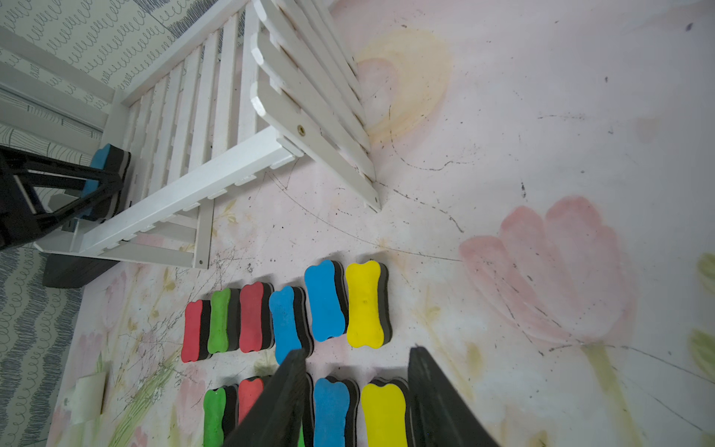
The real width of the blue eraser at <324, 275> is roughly 39 millimeters.
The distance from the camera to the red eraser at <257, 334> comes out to 284 millimeters.
